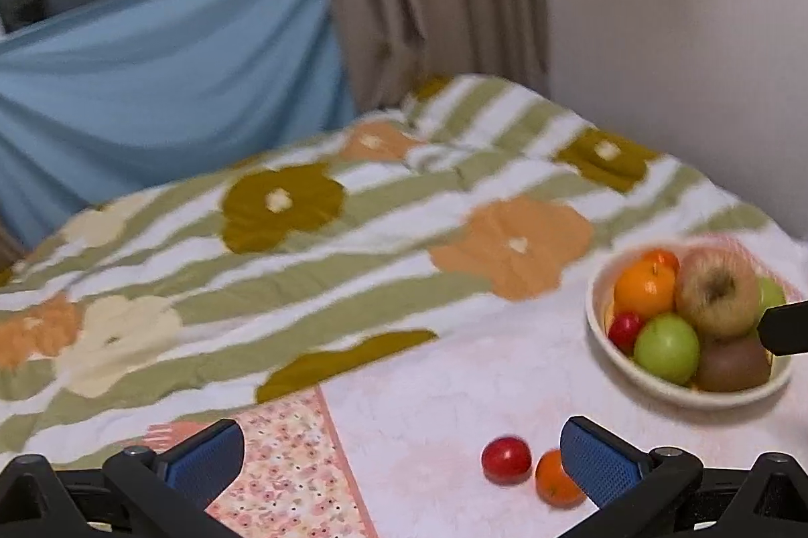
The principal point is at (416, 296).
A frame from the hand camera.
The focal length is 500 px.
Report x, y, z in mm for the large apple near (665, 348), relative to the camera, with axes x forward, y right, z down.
[319, 187, 27]
